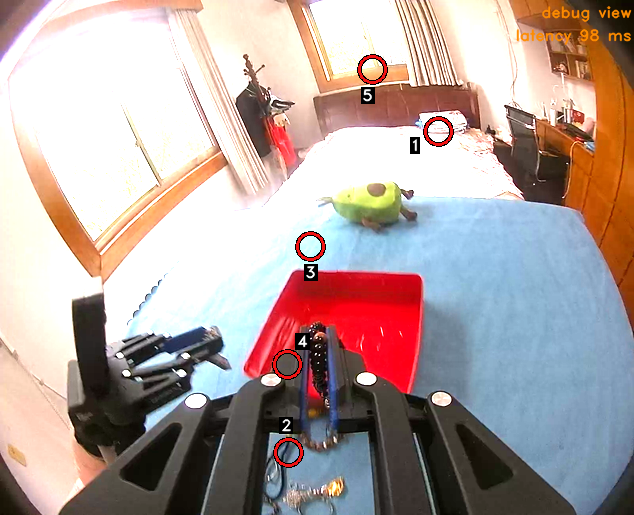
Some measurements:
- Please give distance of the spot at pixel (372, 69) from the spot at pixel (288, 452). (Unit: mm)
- 2988 millimetres
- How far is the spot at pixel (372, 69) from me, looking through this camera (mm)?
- 1903 millimetres
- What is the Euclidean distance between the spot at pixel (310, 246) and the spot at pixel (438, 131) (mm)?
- 1984 millimetres
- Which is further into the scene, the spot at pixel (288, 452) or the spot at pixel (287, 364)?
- the spot at pixel (288, 452)
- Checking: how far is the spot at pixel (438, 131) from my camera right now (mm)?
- 1743 millimetres
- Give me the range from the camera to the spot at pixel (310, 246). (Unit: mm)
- 633 millimetres
